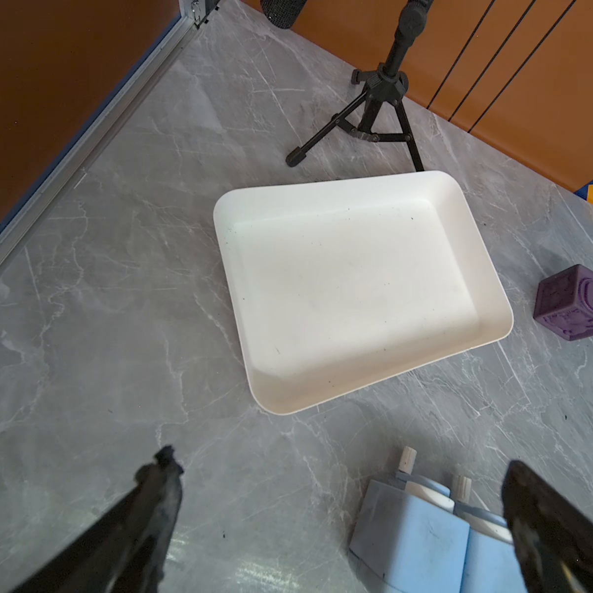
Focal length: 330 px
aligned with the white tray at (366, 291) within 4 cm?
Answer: No
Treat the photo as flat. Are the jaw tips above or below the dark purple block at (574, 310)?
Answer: In the photo, the jaw tips are below the dark purple block at (574, 310).
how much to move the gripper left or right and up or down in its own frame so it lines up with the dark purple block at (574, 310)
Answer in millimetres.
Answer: The alignment correction needed for the dark purple block at (574, 310) in the gripper's frame is 253 mm right and 95 mm down.
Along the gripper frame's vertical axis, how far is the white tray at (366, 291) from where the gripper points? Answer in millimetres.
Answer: In the gripper's own frame, the vertical correction needed to align with the white tray at (366, 291) is 69 mm down.
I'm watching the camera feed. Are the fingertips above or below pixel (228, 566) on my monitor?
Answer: The fingertips appear above pixel (228, 566) in the frame.
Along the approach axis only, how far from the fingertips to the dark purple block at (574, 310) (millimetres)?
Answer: Close to 257 mm.
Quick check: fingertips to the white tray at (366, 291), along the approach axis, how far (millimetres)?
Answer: 250 mm more.
